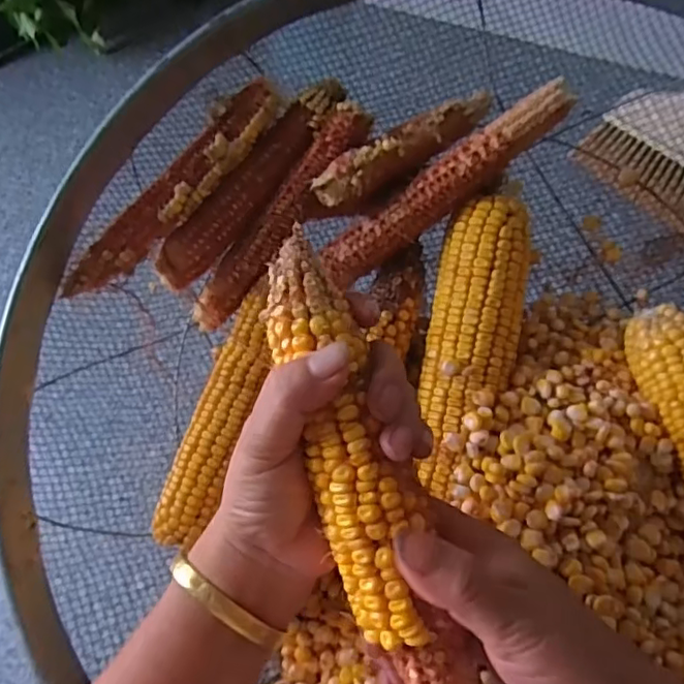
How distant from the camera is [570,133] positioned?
0.395 m

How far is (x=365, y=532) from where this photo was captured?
0.231 m

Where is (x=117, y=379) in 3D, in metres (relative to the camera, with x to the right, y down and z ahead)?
(-0.149, 0.025, 0.395)

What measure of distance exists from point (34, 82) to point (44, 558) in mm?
1254

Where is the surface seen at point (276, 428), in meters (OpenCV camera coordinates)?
(-0.025, 0.033, 0.228)

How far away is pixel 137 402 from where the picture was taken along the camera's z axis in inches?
15.77

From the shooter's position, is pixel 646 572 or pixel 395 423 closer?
pixel 395 423

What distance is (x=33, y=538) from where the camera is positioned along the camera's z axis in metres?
0.335

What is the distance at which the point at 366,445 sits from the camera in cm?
23.3

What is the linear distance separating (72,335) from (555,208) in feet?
1.063

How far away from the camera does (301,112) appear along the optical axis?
0.376 metres

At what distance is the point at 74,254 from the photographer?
0.376 meters

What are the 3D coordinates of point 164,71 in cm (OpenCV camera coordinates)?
(-10.6, -16.2, 35.7)

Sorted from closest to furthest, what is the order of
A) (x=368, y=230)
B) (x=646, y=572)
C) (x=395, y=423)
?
(x=395, y=423)
(x=646, y=572)
(x=368, y=230)

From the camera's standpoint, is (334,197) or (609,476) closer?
(609,476)

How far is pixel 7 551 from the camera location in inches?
12.55

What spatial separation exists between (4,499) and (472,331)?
27.8 centimetres

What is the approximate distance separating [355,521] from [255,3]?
30.2cm

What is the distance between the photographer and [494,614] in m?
0.211

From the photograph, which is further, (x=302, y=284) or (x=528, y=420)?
(x=528, y=420)

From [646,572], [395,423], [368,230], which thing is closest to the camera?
[395,423]

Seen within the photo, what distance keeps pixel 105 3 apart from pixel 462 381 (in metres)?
1.293
